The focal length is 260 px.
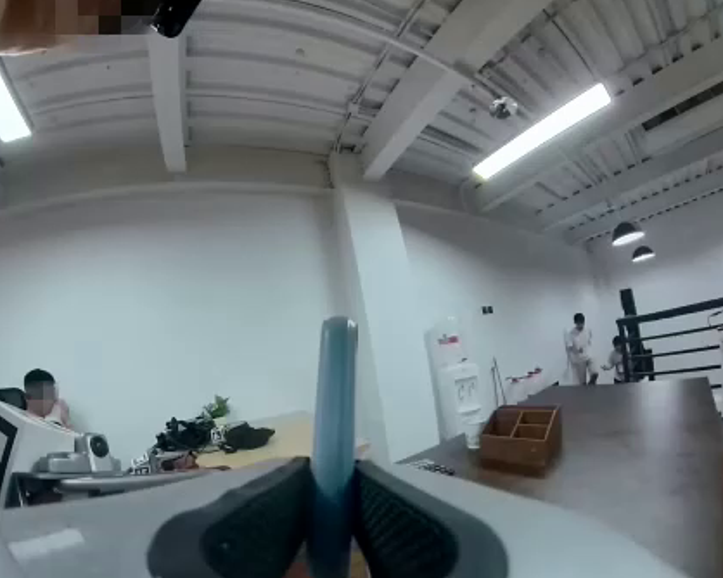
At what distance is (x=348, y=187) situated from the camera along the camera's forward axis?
2264 mm

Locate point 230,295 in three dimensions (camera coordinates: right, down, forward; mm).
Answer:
(-962, 23, 1786)

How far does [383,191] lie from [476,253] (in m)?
1.511

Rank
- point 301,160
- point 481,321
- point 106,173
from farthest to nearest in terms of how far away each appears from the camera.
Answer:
1. point 481,321
2. point 301,160
3. point 106,173

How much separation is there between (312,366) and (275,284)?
0.701 meters

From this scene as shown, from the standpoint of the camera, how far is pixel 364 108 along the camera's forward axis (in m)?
1.987

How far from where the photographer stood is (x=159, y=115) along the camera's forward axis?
120.1 centimetres

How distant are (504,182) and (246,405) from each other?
3663 mm

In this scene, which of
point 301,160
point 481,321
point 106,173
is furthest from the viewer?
point 481,321

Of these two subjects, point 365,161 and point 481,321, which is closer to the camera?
point 365,161

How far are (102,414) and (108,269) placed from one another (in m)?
1.052

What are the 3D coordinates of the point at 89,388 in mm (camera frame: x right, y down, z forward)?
(-1842, 602, 1117)

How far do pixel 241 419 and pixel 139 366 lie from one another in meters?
0.827

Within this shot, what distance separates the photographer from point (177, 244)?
1691 millimetres

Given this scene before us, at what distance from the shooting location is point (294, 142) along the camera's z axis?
2.197 metres

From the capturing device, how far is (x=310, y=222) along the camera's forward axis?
225.9cm

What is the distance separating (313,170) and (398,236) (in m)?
0.973

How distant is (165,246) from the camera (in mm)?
1646

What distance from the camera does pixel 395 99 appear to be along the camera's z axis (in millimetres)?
1831

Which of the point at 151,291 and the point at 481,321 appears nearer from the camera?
the point at 151,291

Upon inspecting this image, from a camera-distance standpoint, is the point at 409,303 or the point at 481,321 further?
the point at 481,321

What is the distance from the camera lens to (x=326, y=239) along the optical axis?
2.284 m

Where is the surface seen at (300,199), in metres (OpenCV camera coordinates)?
(-0.532, -0.809, 2.278)
